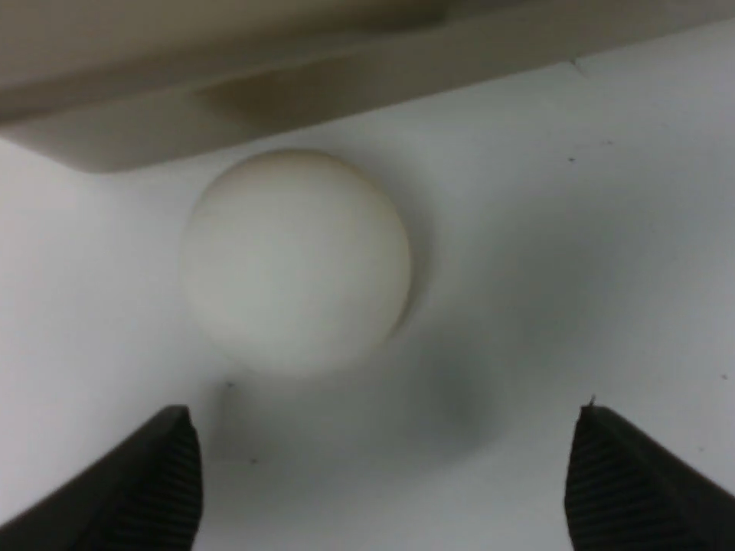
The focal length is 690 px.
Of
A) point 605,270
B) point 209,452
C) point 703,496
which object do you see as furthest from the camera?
point 605,270

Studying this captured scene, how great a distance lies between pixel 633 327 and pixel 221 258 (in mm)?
90

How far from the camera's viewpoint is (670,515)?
0.277 feet

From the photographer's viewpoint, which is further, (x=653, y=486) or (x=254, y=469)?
(x=254, y=469)

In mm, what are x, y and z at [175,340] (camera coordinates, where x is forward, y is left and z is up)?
(138, 38, -13)

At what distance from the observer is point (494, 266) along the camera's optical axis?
0.15 m

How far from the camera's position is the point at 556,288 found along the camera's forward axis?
0.498 feet

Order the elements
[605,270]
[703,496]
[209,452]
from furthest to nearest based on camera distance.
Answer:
1. [605,270]
2. [209,452]
3. [703,496]

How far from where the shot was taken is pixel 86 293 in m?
0.14

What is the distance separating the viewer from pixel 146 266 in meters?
0.14

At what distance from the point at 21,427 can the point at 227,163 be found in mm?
66

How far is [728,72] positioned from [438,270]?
0.09m

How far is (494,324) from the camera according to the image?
0.15 metres

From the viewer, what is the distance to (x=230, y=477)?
132mm

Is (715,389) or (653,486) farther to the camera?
(715,389)

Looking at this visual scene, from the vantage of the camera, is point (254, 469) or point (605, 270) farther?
point (605, 270)

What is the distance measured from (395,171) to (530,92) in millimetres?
40

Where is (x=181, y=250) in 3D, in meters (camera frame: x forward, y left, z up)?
(0.143, 0.038, 0.005)

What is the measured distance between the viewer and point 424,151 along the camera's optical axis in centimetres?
15.7

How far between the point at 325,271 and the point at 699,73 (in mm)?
108

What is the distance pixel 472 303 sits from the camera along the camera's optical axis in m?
0.15

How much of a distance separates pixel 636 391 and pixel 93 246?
0.12 m

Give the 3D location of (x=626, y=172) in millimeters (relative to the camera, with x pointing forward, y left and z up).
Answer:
(162, -61, 24)
